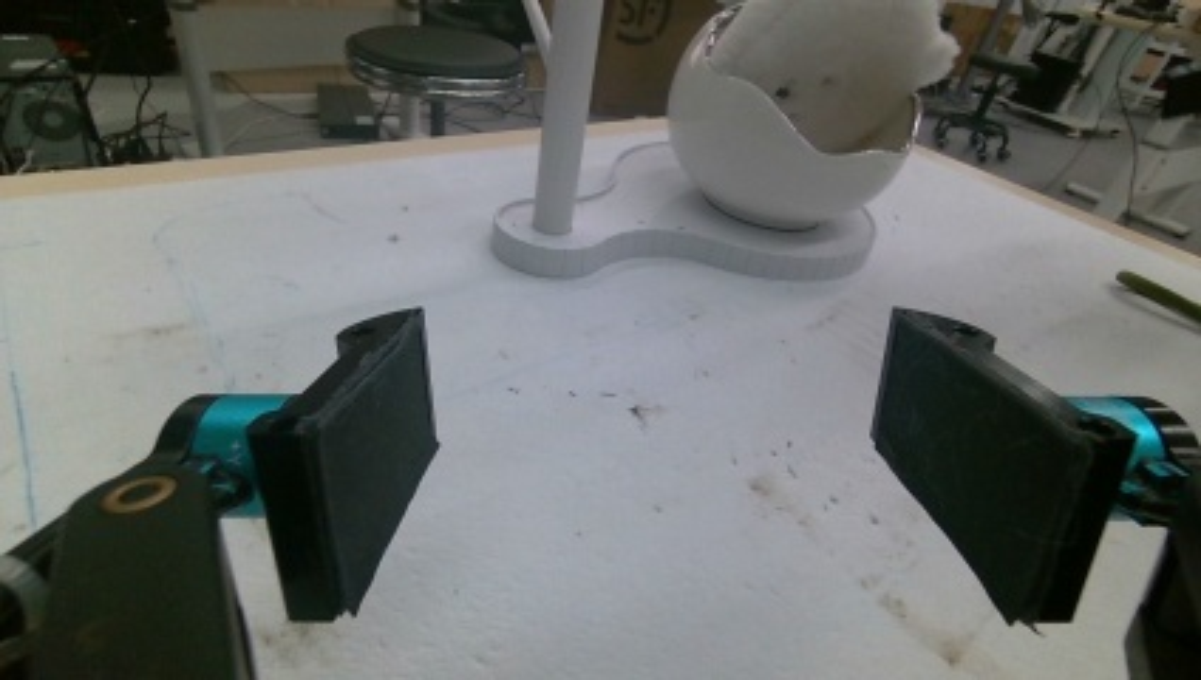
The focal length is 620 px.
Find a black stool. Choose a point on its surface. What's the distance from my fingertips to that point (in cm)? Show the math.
Where the fingertips would meet: at (653, 380), depth ≈ 11.4 cm
Black stool: at (440, 63), depth ≈ 102.1 cm
Forward = object depth − fingertip depth = 102.1 − 11.4 = 90.7 cm
Right of the fingertips ≈ -27.7 cm
Down from the fingertips ≈ -46.8 cm
Distance = √(forward² + right² + down²) = √(90.7² + (-27.7)² + (-46.8)²) = 105.8 cm
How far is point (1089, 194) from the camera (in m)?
2.817
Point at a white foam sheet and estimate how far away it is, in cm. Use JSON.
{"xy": [664, 528], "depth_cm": 19.1}
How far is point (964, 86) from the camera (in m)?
3.329
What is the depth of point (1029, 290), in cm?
38.1
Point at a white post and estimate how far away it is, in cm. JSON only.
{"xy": [567, 92], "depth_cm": 27.0}
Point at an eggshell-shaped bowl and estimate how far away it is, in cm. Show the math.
Pixel: (783, 185)
Edges: (671, 89), (886, 184)
Size in the image = √((886 − 671)² + (184 − 89)²) = 235 px
Physical size ≈ 12.6 cm
Depth = focal length × physical size / size in the image = 620 × 12.6 / 235 = 33.2 cm
